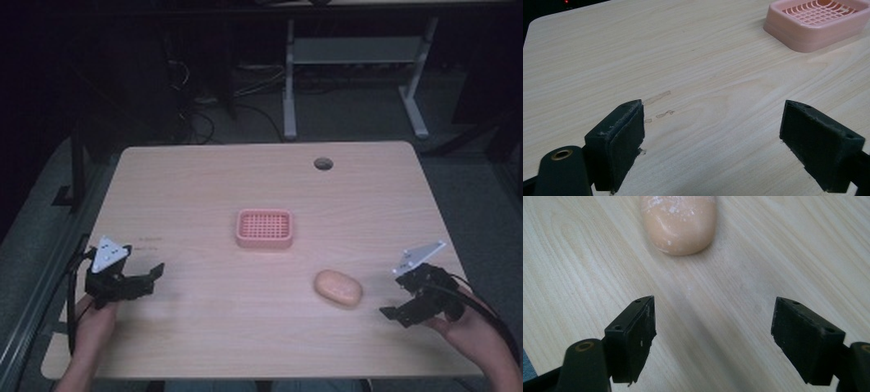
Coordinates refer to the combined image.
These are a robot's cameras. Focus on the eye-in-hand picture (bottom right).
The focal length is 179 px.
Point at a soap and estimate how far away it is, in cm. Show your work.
Location: (678, 222)
Endpoints: (644, 226), (715, 226)
Apparent size = 715 - 644 = 71 px
True size ≈ 5.2 cm
Distance from the camera = focal length * true size / apparent size = 179 * 5.2 / 71 = 13.1 cm
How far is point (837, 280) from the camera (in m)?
0.145
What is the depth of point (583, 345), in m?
0.063
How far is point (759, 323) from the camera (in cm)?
13.9
